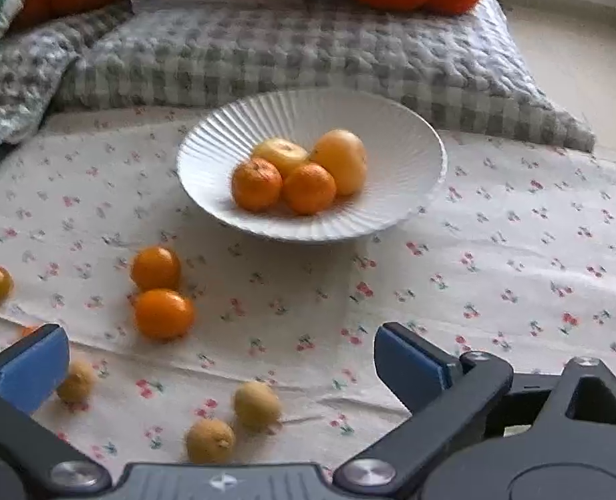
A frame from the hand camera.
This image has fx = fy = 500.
Now determine: the surface at (69, 333) or the white ribbed bowl located at (220, 140), which is farther from the camera? Answer: white ribbed bowl located at (220, 140)
Quick one: depth of the surface at (424, 330) in m? Just the number. Answer: 0.317
When you look at this photo, can you tell me which of the two, the surface at (244, 13) or the surface at (179, 321), is positioned farther away from the camera that took it? Answer: surface at (244, 13)
Measure the white ribbed bowl located at (220, 140) to the surface at (69, 333), straight line. I need it in m. Just the number. Answer: 0.207
